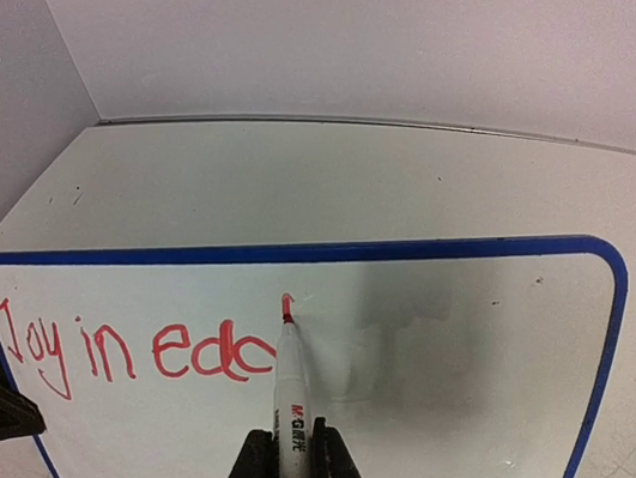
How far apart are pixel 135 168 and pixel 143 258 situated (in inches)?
18.58

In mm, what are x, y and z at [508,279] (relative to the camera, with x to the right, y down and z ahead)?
(64, 13, 128)

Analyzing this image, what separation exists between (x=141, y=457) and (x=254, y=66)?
1.757 feet

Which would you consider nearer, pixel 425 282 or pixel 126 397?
pixel 425 282

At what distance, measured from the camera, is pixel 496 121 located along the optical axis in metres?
0.515

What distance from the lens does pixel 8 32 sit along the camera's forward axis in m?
0.498

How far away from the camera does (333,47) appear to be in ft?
1.676

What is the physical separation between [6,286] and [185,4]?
50.8cm

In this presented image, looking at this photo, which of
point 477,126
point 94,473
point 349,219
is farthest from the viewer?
point 477,126

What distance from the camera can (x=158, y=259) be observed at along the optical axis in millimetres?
146

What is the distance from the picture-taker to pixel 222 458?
0.560ft

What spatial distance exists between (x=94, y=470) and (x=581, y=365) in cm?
25.8

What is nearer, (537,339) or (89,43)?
(537,339)

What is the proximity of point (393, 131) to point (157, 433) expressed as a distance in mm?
451

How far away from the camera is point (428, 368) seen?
0.141m

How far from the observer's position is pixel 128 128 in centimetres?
65.6

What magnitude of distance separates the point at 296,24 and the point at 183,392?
48.9 centimetres

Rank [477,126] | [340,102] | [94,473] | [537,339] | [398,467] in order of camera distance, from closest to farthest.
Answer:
[537,339], [398,467], [94,473], [477,126], [340,102]

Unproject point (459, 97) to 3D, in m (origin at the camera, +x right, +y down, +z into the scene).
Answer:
(0.190, -0.187, 0.509)

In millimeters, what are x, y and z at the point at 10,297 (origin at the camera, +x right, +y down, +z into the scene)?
(-153, 29, 165)

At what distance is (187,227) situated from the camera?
0.455 m

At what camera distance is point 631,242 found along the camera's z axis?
0.344 metres

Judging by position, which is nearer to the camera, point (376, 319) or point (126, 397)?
point (376, 319)
